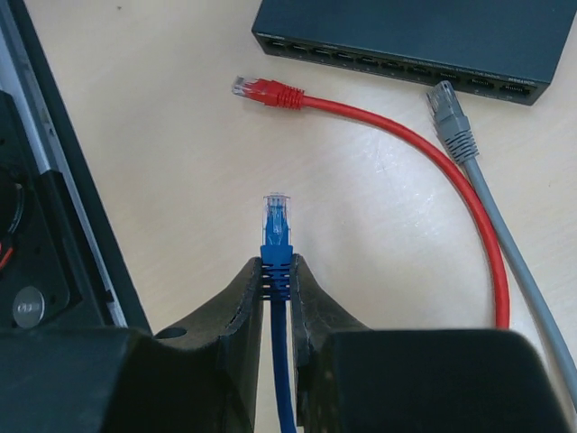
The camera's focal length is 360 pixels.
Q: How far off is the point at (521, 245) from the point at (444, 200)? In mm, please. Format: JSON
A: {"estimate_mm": 42}
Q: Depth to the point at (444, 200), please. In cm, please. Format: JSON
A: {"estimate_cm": 18.8}
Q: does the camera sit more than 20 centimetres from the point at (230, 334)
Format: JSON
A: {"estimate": false}
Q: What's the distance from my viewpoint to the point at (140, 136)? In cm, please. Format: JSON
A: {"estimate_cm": 25.5}
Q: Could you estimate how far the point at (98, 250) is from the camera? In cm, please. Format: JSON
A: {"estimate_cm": 25.6}
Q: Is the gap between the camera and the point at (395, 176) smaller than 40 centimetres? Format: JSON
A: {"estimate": true}
